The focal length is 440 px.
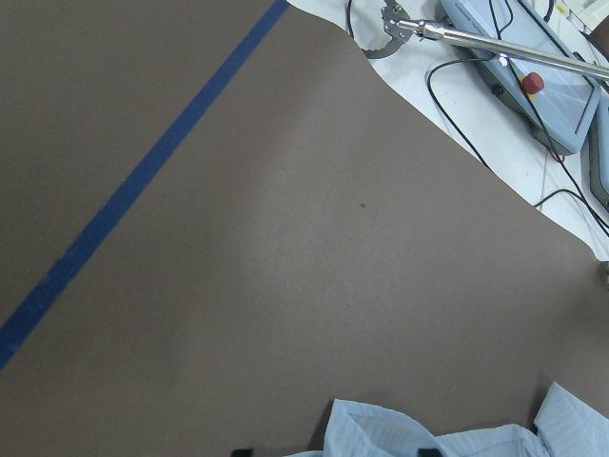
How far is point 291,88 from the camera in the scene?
0.988ft

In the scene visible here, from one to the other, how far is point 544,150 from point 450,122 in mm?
194

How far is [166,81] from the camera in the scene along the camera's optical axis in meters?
0.254

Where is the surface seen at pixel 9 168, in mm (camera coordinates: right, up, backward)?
(-132, 28, -197)

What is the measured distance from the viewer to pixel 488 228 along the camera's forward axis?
35.4 centimetres

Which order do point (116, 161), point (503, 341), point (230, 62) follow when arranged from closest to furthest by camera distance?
1. point (116, 161)
2. point (230, 62)
3. point (503, 341)

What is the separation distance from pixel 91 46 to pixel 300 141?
12.9 cm

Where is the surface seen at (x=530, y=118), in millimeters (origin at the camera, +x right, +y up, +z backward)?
(317, 158, -621)

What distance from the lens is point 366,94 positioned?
337 millimetres

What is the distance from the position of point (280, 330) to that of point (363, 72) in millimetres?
215

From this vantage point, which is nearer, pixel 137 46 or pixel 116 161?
pixel 116 161

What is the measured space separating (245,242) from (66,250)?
87mm

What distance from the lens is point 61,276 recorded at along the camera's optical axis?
0.193m

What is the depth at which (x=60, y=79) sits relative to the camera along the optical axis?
223 mm

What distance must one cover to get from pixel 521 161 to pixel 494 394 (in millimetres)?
416

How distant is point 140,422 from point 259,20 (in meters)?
0.261

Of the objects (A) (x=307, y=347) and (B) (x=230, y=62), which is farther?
(B) (x=230, y=62)

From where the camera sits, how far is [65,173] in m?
0.209

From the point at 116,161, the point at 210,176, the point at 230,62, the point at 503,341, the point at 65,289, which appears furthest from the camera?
the point at 503,341

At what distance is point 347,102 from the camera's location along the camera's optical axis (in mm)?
324

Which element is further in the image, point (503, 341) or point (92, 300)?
point (503, 341)

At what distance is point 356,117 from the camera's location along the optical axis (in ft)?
1.057

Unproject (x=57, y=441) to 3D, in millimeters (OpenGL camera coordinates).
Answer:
(-97, -82, -172)
